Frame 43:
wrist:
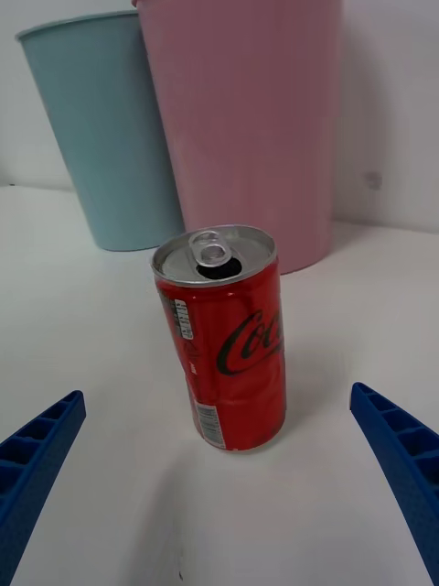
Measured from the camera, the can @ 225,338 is 14.3 cm away.
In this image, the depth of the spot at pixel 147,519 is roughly 16.2 cm.
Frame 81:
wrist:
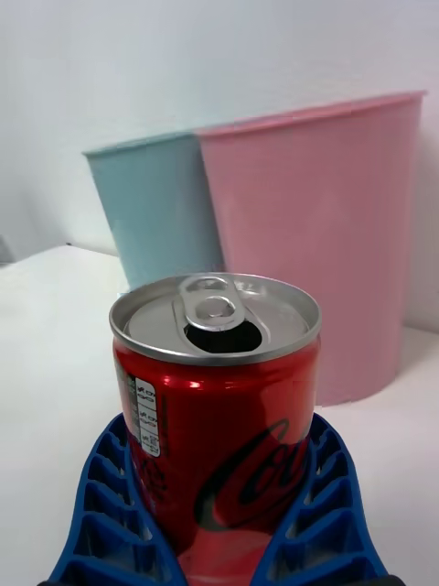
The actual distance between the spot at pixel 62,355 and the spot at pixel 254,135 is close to 36.8 cm.
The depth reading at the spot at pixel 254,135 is 21.0 cm.
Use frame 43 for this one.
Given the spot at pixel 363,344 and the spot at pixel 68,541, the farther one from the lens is the spot at pixel 363,344.
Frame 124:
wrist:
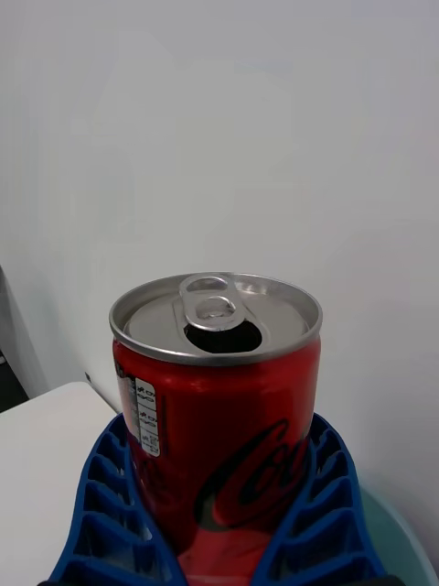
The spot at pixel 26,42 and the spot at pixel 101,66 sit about 21.1 cm from each other.
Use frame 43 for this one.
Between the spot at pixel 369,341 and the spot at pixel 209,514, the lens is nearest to the spot at pixel 209,514.
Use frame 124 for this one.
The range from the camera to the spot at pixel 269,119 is 21.3 cm.
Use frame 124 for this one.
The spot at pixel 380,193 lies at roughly 17.6 cm from the camera.
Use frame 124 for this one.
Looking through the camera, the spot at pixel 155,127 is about 30.2 cm away.
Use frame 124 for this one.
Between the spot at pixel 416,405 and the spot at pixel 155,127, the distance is 27.9 cm.
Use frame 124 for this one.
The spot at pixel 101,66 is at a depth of 34.0 cm.
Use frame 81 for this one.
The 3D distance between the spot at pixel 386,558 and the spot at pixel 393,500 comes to 3.6 cm.
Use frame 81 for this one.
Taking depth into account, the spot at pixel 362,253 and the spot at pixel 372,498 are 15.8 cm apart.
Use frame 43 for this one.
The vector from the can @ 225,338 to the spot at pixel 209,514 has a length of 8.4 cm.
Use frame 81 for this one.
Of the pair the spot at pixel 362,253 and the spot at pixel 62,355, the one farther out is the spot at pixel 62,355.
